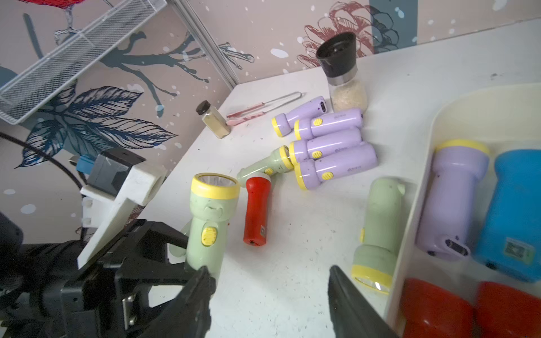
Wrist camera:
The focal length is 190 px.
If this photo were mirrored left to right, would the lilac flashlight at (x=354, y=160) end up on the left half? Answer: Yes.
If you kept only the pixel columns with index below width / 2, would the lilac flashlight at (x=354, y=160) still be visible? Answer: No.
Which side of centre, right or left, is the only one the pale green torch at (x=374, y=257) is present in? Answer: Right.
